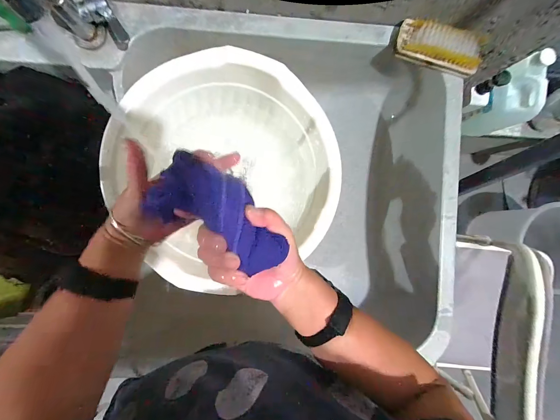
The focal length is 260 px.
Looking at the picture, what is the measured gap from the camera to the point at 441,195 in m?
0.42

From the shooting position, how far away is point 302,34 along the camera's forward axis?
403 millimetres

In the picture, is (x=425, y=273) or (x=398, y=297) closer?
(x=425, y=273)

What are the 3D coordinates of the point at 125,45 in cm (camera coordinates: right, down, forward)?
(-22.2, -23.7, 37.8)

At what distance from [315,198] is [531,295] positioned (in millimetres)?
398

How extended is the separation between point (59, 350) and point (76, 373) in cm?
2.7

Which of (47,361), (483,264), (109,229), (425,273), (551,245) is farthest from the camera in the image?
(551,245)

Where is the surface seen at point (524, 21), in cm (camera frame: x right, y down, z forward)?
(34.4, -26.6, 37.0)

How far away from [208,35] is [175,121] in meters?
0.15

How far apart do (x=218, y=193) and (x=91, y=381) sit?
8.66 inches

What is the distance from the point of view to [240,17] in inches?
15.18

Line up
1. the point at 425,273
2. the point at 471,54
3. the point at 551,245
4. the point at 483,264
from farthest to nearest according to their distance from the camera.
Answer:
the point at 551,245 → the point at 483,264 → the point at 425,273 → the point at 471,54

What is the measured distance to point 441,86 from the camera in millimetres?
409

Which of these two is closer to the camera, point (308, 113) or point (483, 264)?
point (308, 113)

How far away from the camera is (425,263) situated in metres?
0.45

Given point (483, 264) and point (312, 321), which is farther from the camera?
point (483, 264)

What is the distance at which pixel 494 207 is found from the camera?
1.02 m

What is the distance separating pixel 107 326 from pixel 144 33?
0.39 metres

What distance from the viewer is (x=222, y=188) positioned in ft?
0.77

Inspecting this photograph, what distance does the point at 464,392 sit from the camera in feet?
2.24

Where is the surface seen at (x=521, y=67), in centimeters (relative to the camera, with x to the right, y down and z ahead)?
(51.4, -30.4, 55.9)

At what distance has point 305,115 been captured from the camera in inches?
17.60

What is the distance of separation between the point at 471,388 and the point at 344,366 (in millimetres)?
688
